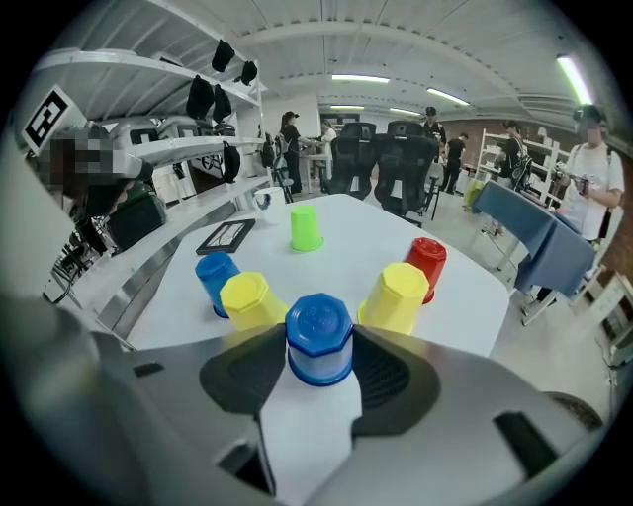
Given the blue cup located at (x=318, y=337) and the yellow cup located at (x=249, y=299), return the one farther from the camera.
The yellow cup, it's more distant.
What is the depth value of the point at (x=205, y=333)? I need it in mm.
163 millimeters.
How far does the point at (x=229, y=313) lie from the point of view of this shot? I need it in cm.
Somewhere near 12 centimeters.
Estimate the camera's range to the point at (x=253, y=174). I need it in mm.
Close to 4130 millimeters.
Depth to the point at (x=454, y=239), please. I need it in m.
1.47 meters, roughly.
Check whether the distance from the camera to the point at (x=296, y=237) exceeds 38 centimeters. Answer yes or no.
no
